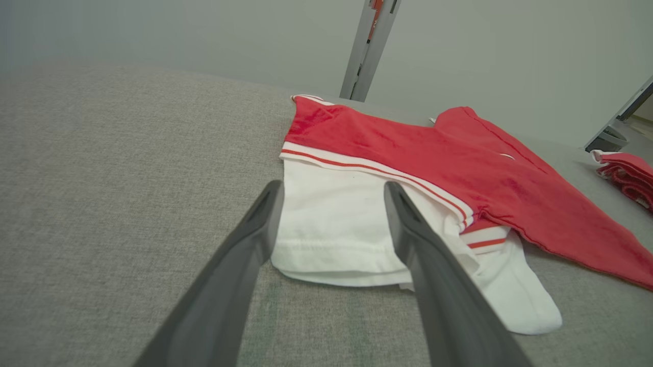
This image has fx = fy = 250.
The spot at pixel (82, 156) is how far from the camera? No need to be exact. -> It's 0.18 metres away.
What's the camera depth reading for the spot at pixel (352, 32)? No need to be exact. -> Its depth is about 0.58 metres.
what depth is the spot at pixel (221, 237) at
No need to be exact. -> I'd estimate 0.16 metres.
How far does the camera sit from the spot at pixel (483, 135)? No need to be exact. -> Its depth is about 0.35 metres.
How much deeper does the spot at pixel (465, 72) sit in the image than the spot at pixel (580, 166)? No need to be exact. -> It's 0.27 metres deeper.
